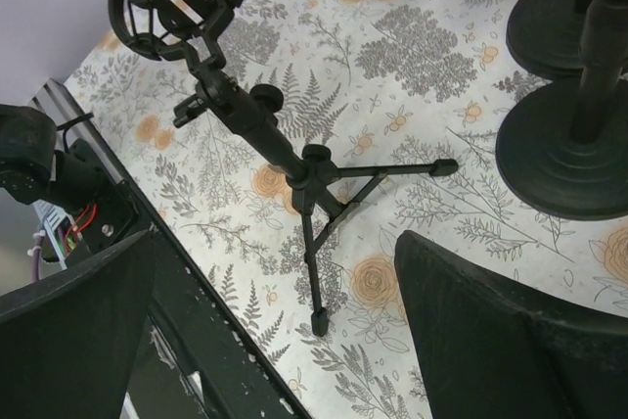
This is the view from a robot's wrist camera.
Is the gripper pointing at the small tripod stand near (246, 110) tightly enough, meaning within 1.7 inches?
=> yes
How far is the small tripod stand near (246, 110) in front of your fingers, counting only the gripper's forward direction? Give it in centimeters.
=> 9.3 centimeters
